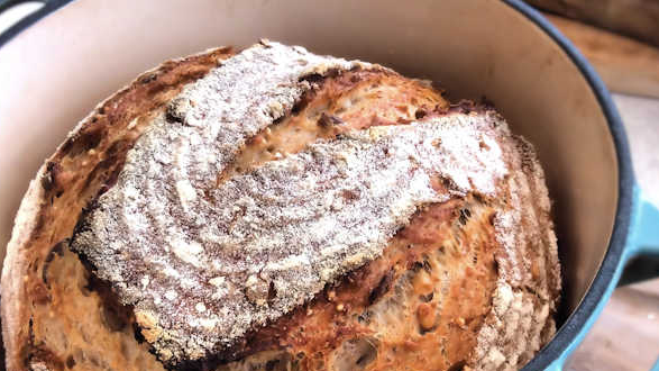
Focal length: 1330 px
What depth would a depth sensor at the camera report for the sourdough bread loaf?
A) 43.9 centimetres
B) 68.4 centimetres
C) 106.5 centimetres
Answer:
A
